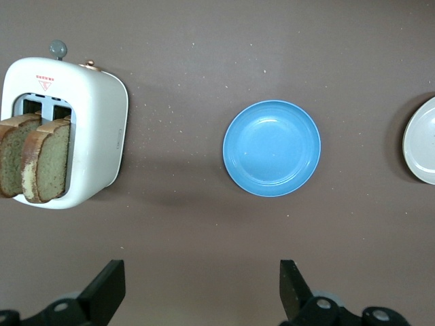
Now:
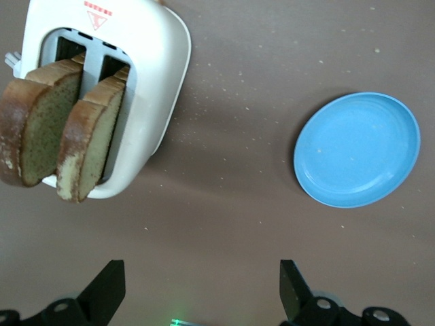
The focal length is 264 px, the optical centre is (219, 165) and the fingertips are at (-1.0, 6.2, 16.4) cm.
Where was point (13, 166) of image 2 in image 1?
out of view
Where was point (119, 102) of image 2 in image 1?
[67, 133]
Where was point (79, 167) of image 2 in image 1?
[34, 171]
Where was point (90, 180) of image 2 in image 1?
[49, 188]
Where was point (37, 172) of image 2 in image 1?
[12, 186]
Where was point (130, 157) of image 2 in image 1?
[82, 172]
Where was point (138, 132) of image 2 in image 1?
[84, 153]
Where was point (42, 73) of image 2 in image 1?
[11, 120]
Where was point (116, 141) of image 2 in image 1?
[70, 162]
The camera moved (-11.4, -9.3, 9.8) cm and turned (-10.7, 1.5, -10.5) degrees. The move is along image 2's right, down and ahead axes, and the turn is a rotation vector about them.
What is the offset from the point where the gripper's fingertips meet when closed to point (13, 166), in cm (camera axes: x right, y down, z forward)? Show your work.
Same point in image 1: out of view, so can't triangulate
Depth by eye ≈ 20.3 cm
Right of the camera ≈ -16.1 cm
Down from the camera ≈ 0.1 cm
From the fingertips = (right, down, depth) − fingertips = (-16.1, 0.1, 20.3) − (-1.0, 6.2, 16.4) = (-15.1, -6.1, 3.9) cm
If I closed now, would that point be between the fingertips? no
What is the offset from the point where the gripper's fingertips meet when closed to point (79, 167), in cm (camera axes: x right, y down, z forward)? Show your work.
Same point in image 1: (34, 171)
Lens distortion: small
Without the rotation = (34, 171) rotated by (10.7, -1.5, 10.5) degrees = (25, 85)
Shift in y = 85 − 167 = -82 px
Pixels from centre = 85 − 165 = -80 px
Depth = (focal length × move down − pixels from centre × move ahead) / shift = (264 × (-9.3) − (-80) × 9.8) / (-82) = (-2455.2 − (-784)) / (-82) = -1671.2 / (-82) = 20.4 cm
Right of the camera = (x − centre x) × depth / focal length = (79 − 219) × 20.4 / 264 = -10.8 cm
Down from the camera = (y − centre y) × depth / focal length = (167 − 165) × 20.4 / 264 = 0.2 cm
From the fingertips = (right, down, depth) − fingertips = (-10.8, 0.2, 20.4) − (-1.0, 6.2, 16.4) = (-9.8, -6.0, 4.0) cm
If I closed now, would that point be between the fingertips? no
